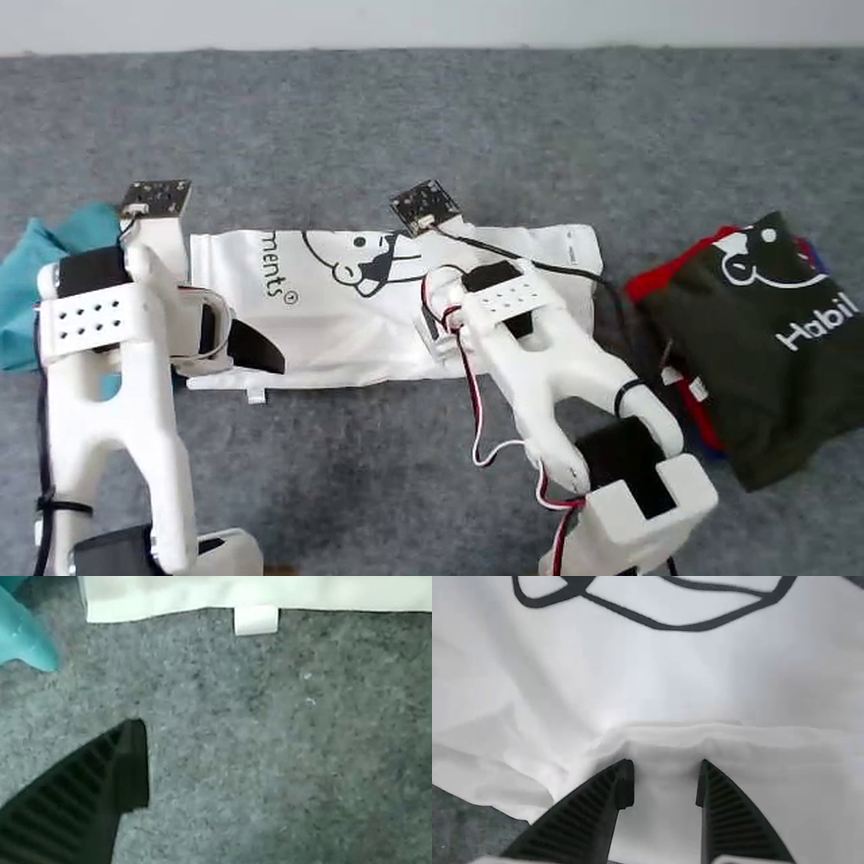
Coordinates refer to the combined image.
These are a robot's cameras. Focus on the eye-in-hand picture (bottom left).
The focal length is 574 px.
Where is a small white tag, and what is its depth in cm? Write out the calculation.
Pixel: (256, 622)
Opposite edges: (233, 620), (278, 620)
Apparent span = 278 − 233 = 45 px
True span ≈ 1.4 cm
Distance from the camera = focal length × true span / apparent span = 574 × 1.4 / 45 = 17.9 cm
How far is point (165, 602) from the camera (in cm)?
16.8
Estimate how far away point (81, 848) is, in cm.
9.4
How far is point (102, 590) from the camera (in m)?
0.161
